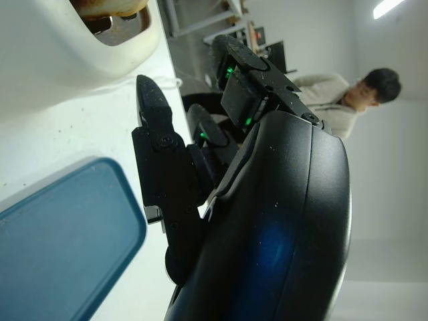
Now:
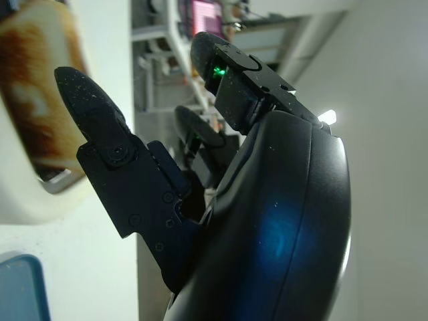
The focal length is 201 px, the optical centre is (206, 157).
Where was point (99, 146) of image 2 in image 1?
on the gripper
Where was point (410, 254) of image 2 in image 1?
out of view
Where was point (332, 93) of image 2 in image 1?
out of view
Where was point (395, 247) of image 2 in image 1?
out of view
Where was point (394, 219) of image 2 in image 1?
out of view
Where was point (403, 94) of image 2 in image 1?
out of view
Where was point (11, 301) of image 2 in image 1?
[103, 196]
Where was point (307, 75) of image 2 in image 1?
out of view
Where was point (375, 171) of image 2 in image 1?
out of view
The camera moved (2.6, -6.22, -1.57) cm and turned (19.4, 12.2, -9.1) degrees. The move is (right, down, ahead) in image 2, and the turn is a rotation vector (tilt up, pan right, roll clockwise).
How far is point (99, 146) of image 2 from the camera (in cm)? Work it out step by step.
In image 1: it moves with the camera, so can't triangulate
Estimated depth: about 7.4 cm
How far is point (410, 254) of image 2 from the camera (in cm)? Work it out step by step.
In image 1: out of view, so can't triangulate
Estimated depth: about 213.4 cm
